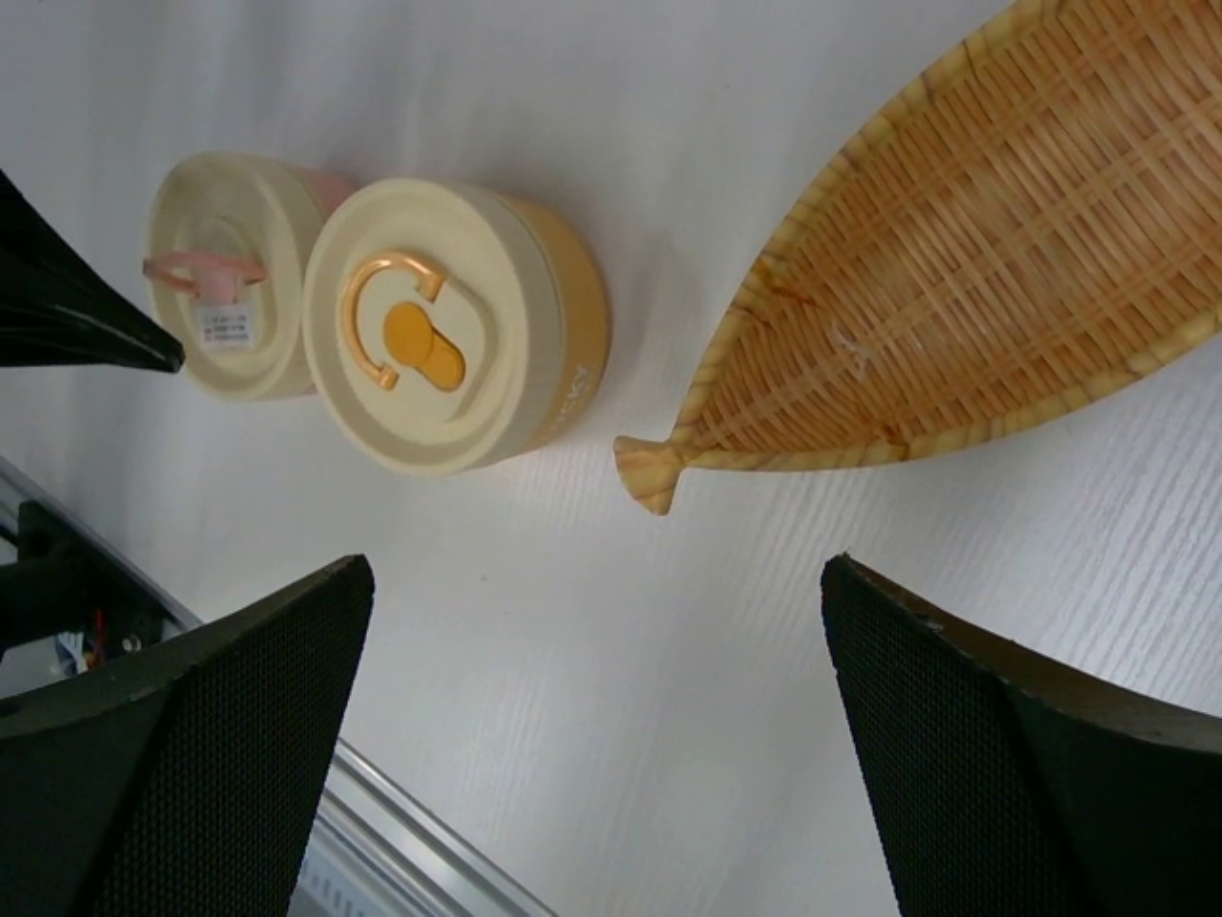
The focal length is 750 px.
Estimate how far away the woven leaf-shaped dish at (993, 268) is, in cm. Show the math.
Actual size ≈ 10.7 cm
Edge pixels: (890, 100), (964, 446)
Apparent size = sqrt((964 - 890)^2 + (446 - 100)^2) = 354 px
Distance = focal length * actual size / apparent size = 750 * 10.7 / 354 = 22.7 cm
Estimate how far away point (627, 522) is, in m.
0.331
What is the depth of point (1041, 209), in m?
0.229
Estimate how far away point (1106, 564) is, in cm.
24.0
